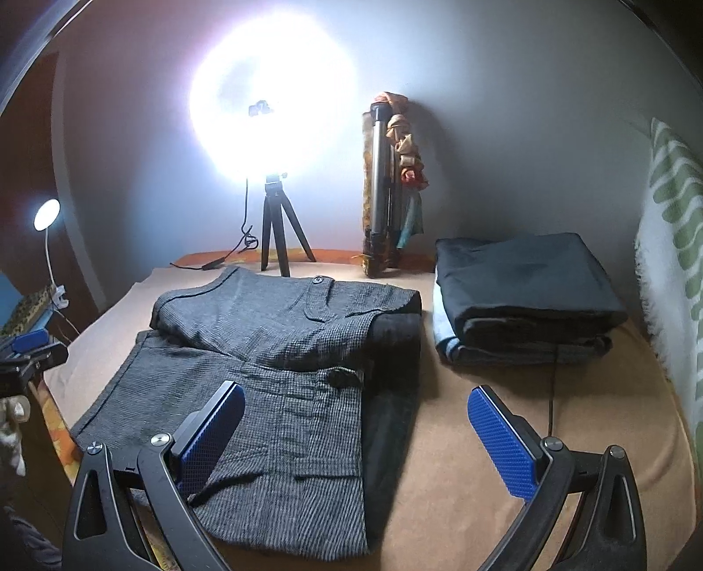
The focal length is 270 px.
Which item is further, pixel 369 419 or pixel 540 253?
pixel 540 253

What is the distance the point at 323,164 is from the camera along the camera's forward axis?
48.1cm

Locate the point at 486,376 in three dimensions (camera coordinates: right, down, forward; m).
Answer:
(0.147, 0.079, 0.274)

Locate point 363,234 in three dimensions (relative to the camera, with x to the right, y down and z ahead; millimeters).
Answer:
(16, -146, 543)

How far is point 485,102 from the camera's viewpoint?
0.338 m

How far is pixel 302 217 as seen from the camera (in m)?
0.563

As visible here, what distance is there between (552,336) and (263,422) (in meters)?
0.312

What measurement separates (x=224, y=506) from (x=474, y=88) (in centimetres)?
64.7

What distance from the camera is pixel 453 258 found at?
39.7cm

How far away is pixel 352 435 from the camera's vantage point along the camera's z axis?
0.216m

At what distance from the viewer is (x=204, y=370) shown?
28.3 cm

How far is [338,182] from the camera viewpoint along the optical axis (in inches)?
19.58

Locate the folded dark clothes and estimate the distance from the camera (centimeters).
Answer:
(527,281), 30.0 centimeters

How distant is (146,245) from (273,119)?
0.726 m

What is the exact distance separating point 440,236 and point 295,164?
0.327m

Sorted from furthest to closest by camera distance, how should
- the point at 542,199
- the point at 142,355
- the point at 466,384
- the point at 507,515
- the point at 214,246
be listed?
1. the point at 214,246
2. the point at 542,199
3. the point at 142,355
4. the point at 466,384
5. the point at 507,515

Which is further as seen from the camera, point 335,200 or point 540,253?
point 335,200

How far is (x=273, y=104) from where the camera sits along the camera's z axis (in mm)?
413
